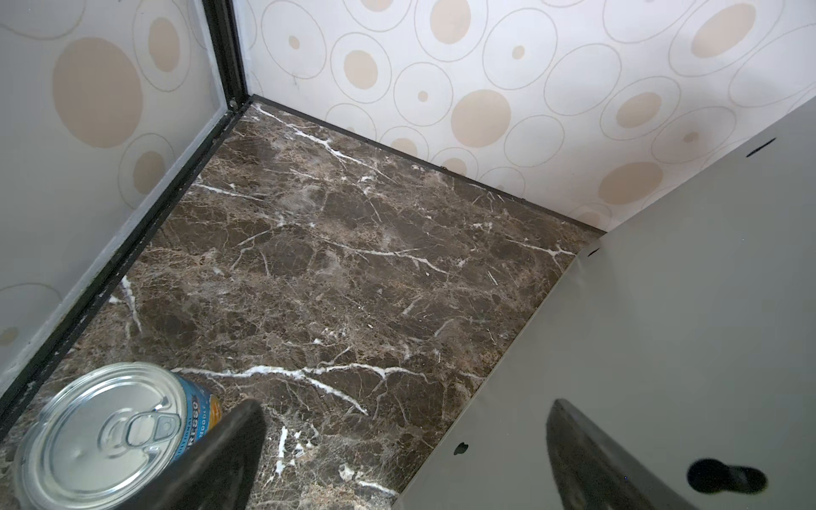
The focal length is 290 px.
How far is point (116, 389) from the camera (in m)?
0.199
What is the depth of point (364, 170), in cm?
50.8
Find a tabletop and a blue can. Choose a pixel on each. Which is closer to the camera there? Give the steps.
Tabletop: pixel (330, 264), depth ≈ 40.8 cm
Blue can: pixel (101, 437), depth ≈ 18.8 cm
Depths: 18.8 < 40.8
Answer: blue can
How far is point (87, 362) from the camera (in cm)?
28.3
